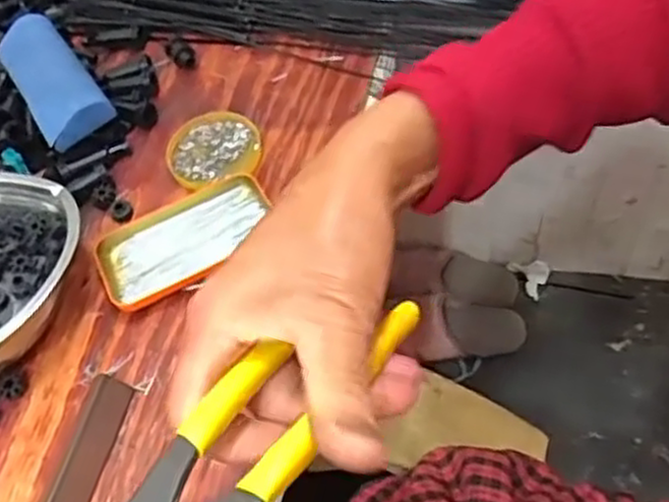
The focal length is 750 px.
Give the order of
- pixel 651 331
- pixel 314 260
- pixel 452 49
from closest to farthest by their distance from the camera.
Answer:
pixel 314 260 → pixel 452 49 → pixel 651 331

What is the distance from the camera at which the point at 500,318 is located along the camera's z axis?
55.38 inches

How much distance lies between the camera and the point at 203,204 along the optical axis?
0.64m

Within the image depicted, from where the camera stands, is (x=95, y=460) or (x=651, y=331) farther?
(x=651, y=331)

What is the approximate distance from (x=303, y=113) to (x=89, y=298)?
0.26 m

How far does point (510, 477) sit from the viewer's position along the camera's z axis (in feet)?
2.01

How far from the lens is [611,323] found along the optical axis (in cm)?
142.2

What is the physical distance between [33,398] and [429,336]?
2.920ft

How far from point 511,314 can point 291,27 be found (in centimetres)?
82.9

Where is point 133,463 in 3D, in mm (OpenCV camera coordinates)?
(-139, 145, 526)

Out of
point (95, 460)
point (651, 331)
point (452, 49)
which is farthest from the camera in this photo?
point (651, 331)

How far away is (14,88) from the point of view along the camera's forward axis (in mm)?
721

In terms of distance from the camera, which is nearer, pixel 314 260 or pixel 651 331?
pixel 314 260

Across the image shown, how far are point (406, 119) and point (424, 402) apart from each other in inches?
36.97

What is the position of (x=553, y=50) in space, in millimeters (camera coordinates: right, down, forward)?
(95, -88, 323)

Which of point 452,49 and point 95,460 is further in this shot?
point 95,460

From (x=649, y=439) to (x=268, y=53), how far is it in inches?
36.89

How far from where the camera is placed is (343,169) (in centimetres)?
28.8

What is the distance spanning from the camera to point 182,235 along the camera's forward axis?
2.055 feet

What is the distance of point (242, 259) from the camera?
277mm

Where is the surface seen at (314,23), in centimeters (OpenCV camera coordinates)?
(-2.1, -23.5, 75.7)

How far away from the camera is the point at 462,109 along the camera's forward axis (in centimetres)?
31.8

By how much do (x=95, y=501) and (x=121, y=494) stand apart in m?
0.02
